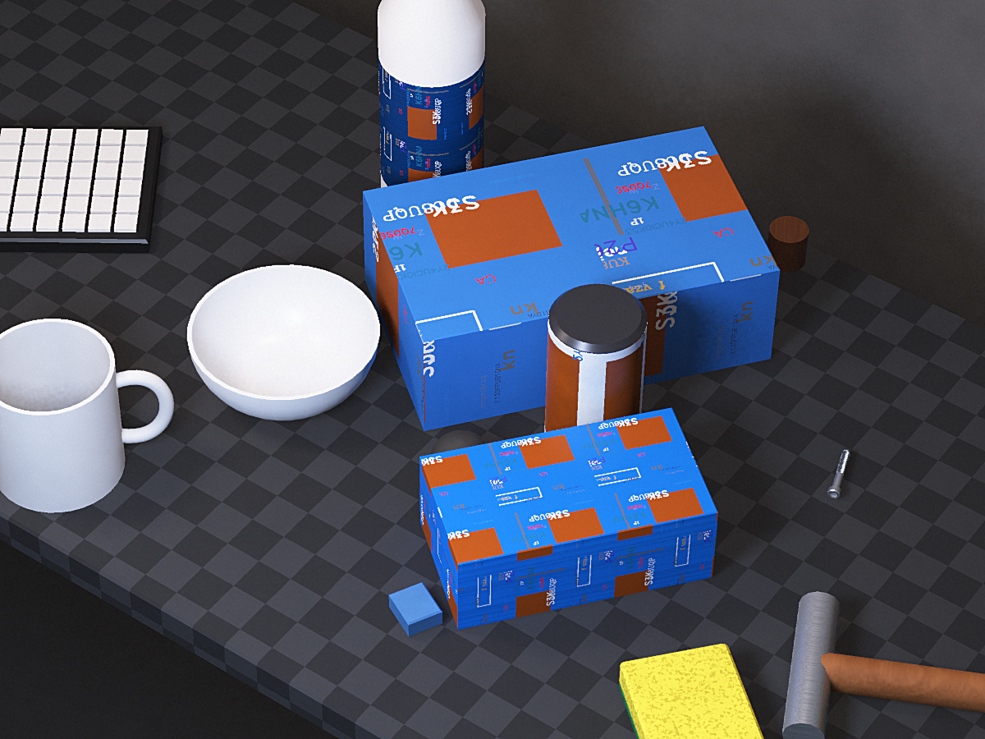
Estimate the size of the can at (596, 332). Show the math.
Physical size: about 9.3 cm
Endpoints: (594, 422), (598, 284)
Size in pixels = sqrt((598 - 594)^2 + (422 - 284)^2) = 138 px
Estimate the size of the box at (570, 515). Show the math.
Physical size: about 18.9 cm
Endpoints: (428, 545), (706, 488)
Size in pixels = sqrt((706 - 428)^2 + (545 - 488)^2) = 284 px
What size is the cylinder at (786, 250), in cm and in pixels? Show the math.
Physical size: about 4.0 cm
Endpoints: (784, 271), (790, 216)
Size in pixels = sqrt((790 - 784)^2 + (271 - 216)^2) = 55 px
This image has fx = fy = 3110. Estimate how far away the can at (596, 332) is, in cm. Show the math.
Distance from the camera = focal length * physical size / size in pixels = 3110 * 9.3 / 138 = 209.6 cm
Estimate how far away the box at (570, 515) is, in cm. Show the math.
Distance from the camera = focal length * physical size / size in pixels = 3110 * 18.9 / 284 = 207.0 cm
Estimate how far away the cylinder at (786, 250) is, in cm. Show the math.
Distance from the camera = focal length * physical size / size in pixels = 3110 * 4.0 / 55 = 226.2 cm
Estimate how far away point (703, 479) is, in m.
2.042
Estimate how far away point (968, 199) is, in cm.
248.3
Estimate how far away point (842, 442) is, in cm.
215.7
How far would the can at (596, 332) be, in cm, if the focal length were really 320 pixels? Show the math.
Distance from the camera = focal length * physical size / size in pixels = 320 * 9.3 / 138 = 21.6 cm
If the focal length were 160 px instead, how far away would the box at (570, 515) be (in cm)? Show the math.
Distance from the camera = focal length * physical size / size in pixels = 160 * 18.9 / 284 = 10.6 cm
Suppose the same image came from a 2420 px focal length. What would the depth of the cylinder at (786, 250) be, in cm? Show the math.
Distance from the camera = focal length * physical size / size in pixels = 2420 * 4.0 / 55 = 176.0 cm
